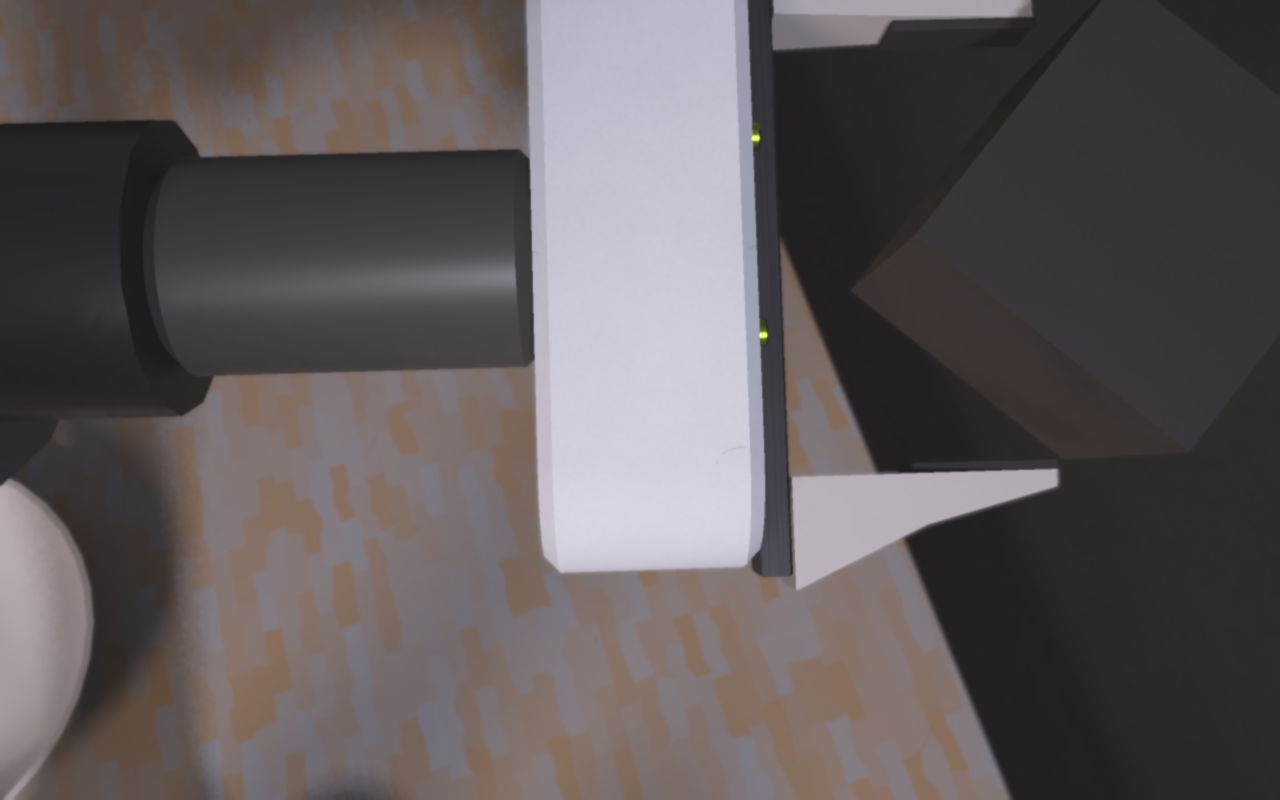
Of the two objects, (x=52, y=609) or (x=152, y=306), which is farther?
(x=52, y=609)

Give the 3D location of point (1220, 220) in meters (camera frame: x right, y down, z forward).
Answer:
(0.095, -0.029, 0.201)

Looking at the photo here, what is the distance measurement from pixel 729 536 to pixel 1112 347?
0.07 meters

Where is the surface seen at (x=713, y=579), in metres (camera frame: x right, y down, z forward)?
(0.035, 0.085, 0.581)

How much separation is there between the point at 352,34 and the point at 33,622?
0.37 meters

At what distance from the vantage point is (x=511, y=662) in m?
0.56

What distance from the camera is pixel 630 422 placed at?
0.663 ft

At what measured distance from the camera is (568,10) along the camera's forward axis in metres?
0.21

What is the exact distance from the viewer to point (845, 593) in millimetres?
579

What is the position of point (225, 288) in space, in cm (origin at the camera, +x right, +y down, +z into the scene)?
(-7.0, -1.9, 20.7)

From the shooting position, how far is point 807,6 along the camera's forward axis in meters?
0.22

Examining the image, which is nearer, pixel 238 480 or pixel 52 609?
pixel 52 609

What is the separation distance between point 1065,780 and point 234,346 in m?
0.61

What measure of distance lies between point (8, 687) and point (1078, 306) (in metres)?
0.52

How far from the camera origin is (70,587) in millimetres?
550

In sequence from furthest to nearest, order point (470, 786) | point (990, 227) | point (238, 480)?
point (238, 480), point (470, 786), point (990, 227)

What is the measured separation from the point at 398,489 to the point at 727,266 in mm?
422

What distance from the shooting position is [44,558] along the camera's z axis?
56.1 cm

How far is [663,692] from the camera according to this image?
558 millimetres

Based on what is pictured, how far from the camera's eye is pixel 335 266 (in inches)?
8.13

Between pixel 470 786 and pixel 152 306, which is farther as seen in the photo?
pixel 470 786

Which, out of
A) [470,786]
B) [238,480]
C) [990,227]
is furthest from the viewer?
[238,480]

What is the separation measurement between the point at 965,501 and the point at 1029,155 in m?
0.06
